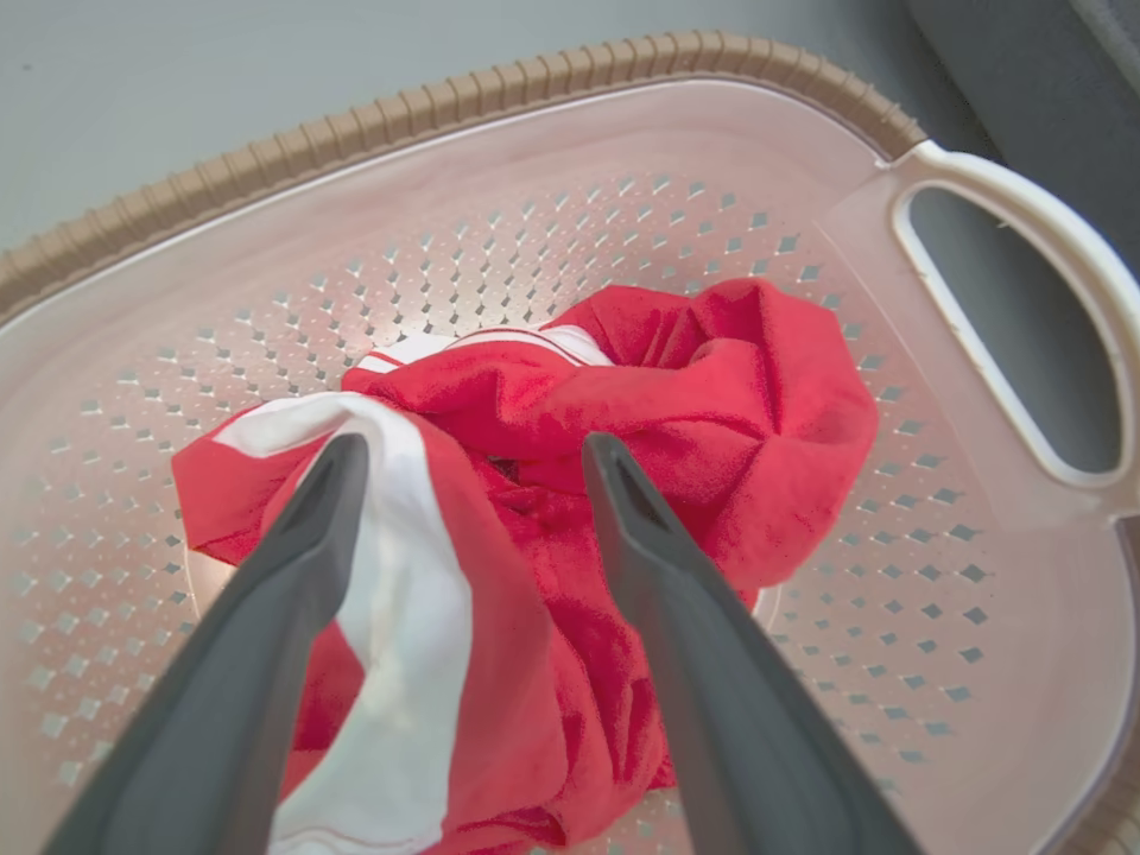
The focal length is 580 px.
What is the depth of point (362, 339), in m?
0.22
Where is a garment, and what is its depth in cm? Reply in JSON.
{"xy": [477, 746], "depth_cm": 12.1}
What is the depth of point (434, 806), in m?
0.12
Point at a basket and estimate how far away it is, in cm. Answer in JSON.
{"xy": [672, 162], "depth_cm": 18.9}
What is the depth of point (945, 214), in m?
0.34
